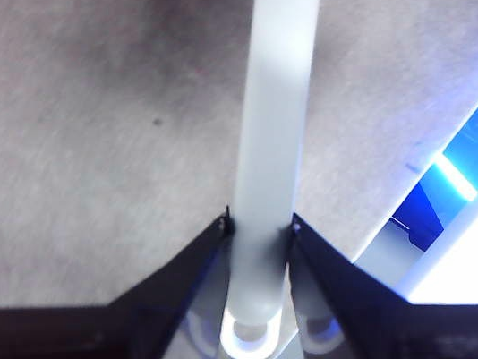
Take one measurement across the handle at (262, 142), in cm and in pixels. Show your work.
True span ≈ 1.7 cm
Endpoints: (239, 141), (301, 145)
Span in the image = √((301 − 239)² + (145 − 141)²) = 62 px
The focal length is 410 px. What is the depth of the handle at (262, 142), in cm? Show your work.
Depth = focal length × true span / span in the image = 410 × 1.7 / 62 = 11.2 cm
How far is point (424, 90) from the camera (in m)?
0.228
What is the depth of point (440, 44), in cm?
22.2
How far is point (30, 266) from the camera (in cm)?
28.9
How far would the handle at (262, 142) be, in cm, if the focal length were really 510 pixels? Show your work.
Depth = focal length × true span / span in the image = 510 × 1.7 / 62 = 14.0 cm
